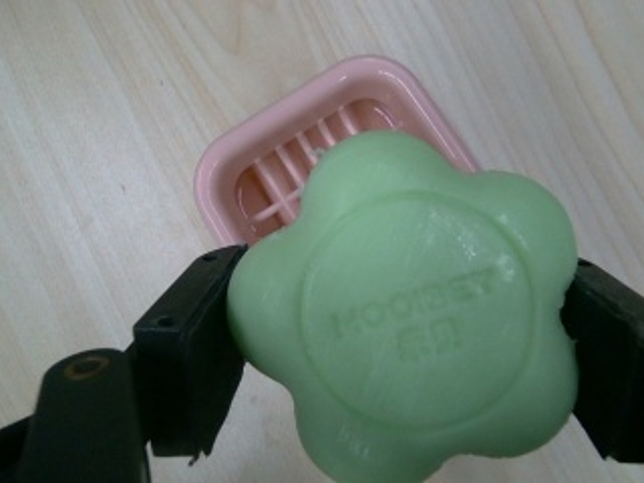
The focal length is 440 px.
[request] Does the camera see the pink slatted soap dish at (252,172) at a greater distance than point (204,377)?
[reply] Yes.
[request] For this image, determine the depth of point (347,155). Tell me briefly.
[reply] Depth: 7.3 centimetres.
[request] How far is the pale green flower-shaped soap at (401,318) from me, looking through this camera? Answer in a sentence.
[reply] It's 6.8 centimetres away.
